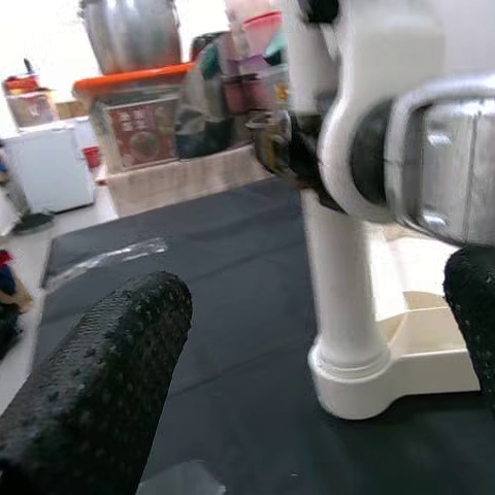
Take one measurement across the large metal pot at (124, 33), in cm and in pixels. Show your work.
Actual size ≈ 24.6 cm
Opposite edges: (89, 37), (176, 29)
Size in the image = √((176 - 89)² + (37 - 29)²) = 87 px
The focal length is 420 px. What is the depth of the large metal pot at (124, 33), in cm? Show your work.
Depth = focal length × actual size / size in the image = 420 × 24.6 / 87 = 118.8 cm
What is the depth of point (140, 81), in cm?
118.4
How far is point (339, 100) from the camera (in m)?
0.167
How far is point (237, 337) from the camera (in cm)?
36.9
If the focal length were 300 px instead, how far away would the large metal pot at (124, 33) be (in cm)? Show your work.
Depth = focal length × actual size / size in the image = 300 × 24.6 / 87 = 84.8 cm
